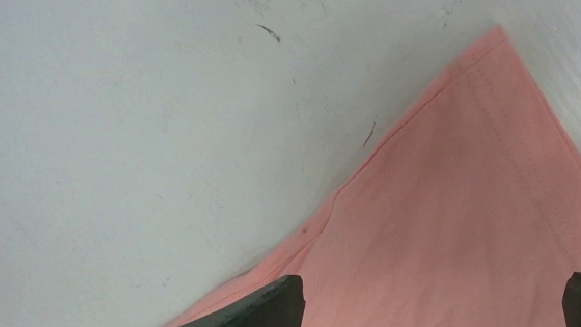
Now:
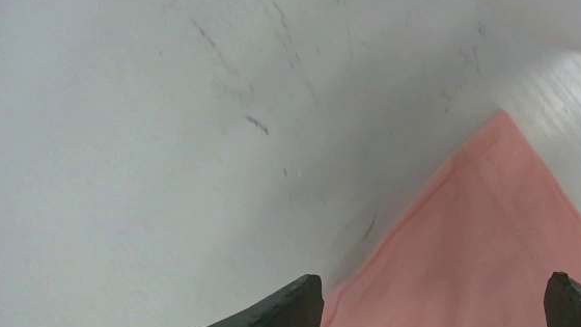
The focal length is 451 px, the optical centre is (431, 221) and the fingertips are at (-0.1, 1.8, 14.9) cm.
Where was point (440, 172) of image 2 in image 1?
[435, 82]
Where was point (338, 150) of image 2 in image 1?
[343, 59]
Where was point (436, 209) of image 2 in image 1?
[429, 117]
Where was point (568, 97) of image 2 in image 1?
[560, 14]
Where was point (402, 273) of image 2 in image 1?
[394, 179]
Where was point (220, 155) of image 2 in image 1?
[234, 61]
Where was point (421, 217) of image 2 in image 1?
[415, 125]
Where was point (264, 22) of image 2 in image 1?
out of view
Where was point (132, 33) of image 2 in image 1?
out of view
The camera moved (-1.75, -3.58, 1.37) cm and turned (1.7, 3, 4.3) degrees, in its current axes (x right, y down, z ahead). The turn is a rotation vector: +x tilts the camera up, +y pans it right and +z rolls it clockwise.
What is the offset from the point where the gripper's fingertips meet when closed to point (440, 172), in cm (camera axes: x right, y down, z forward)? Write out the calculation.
In image 1: (435, 82)
Lens distortion: small
With the camera's turn undone = (435, 82) rotated by (-1.7, -3, -4.3) degrees = (402, 97)
Parallax in y = 97 - 172 = -75 px
Pixels from centre = 97 - 221 = -124 px
Depth = (focal length * move down - pixels from centre * move ahead) / parallax = (451 * (-3.58) - (-124) * 1.37) / (-75) = (-1614.58 - (-169.88)) / (-75) = -1444.7 / (-75) = 19.3 cm
Right of the camera = (x - centre x) * depth / focal length = (440 - 431) * 19.3 / 451 = 0.4 cm
Down from the camera = (y - centre y) * depth / focal length = (172 - 221) * 19.3 / 451 = -2.1 cm
From the fingertips = (right, down, depth) - fingertips = (0.4, -2.1, 19.3) - (-0.1, 1.8, 14.9) = (0.5, -3.9, 4.4) cm
Between the fingers? no
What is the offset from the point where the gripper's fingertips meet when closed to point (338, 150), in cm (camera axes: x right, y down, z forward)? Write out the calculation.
In image 1: (343, 59)
Lens distortion: small
With the camera's turn undone = (343, 59) rotated by (-1.7, -3, -4.3) degrees = (308, 80)
Parallax in y = 80 - 150 = -70 px
Pixels from centre = 80 - 221 = -141 px
Depth = (focal length * move down - pixels from centre * move ahead) / parallax = (451 * (-3.58) - (-141) * 1.37) / (-70) = (-1614.58 - (-193.17)) / (-70) = -1421.41 / (-70) = 20.3 cm
Right of the camera = (x - centre x) * depth / focal length = (338 - 431) * 20.3 / 451 = -4.2 cm
Down from the camera = (y - centre y) * depth / focal length = (150 - 221) * 20.3 / 451 = -3.2 cm
From the fingertips = (right, down, depth) - fingertips = (-4.2, -3.2, 20.3) - (-0.1, 1.8, 14.9) = (-4.1, -5.0, 5.4) cm
Between the fingers? no
